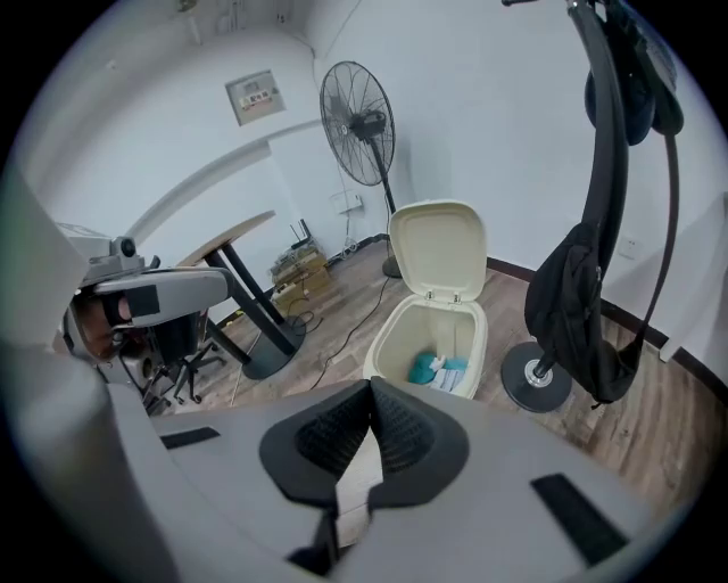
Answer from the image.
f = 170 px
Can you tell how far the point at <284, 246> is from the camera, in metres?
1.780 metres
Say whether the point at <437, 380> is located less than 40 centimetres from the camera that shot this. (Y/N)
N
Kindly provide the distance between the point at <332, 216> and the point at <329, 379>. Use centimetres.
166.9 centimetres
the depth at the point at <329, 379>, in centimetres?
82.8 centimetres
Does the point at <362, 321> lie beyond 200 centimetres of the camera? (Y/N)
N
